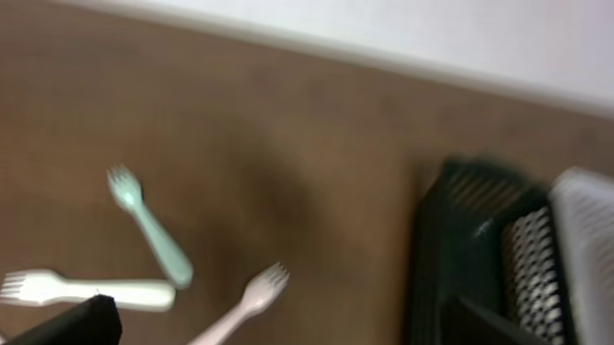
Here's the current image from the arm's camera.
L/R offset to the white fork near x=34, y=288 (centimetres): left: 22.8
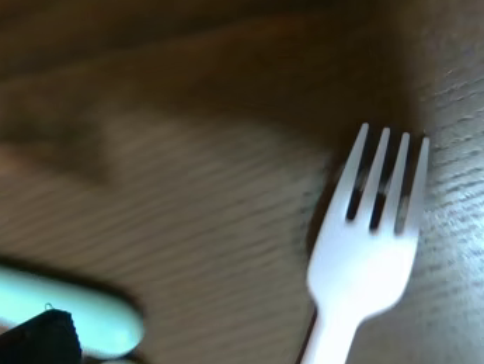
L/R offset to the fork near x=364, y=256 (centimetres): right: 2.2
